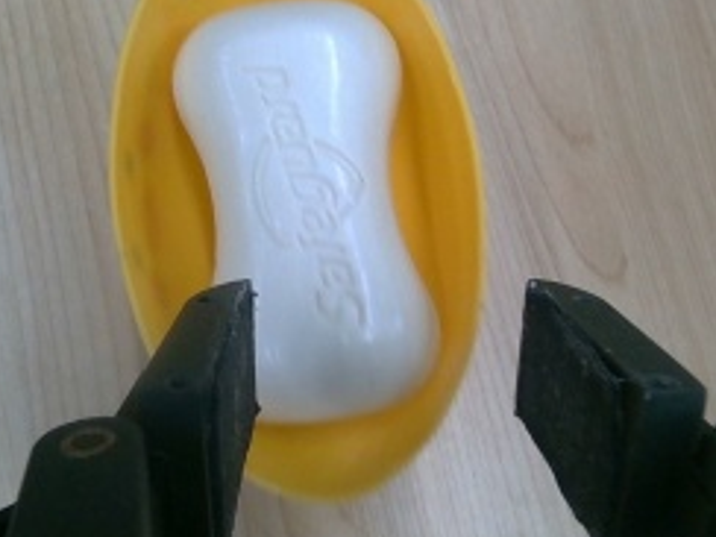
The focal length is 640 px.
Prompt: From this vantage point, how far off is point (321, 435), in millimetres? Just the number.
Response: 133

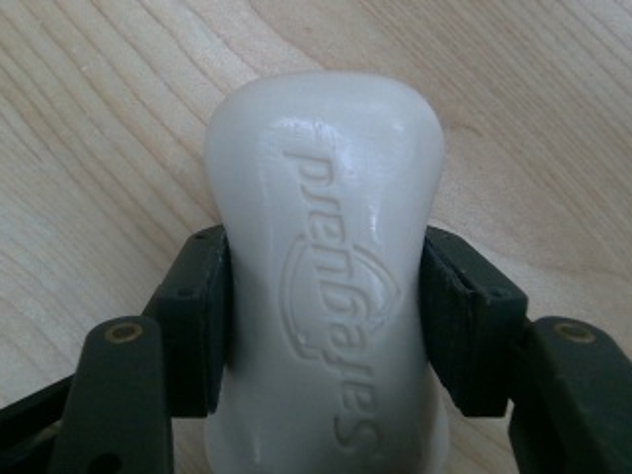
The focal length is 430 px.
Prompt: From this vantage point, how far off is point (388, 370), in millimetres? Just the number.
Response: 73

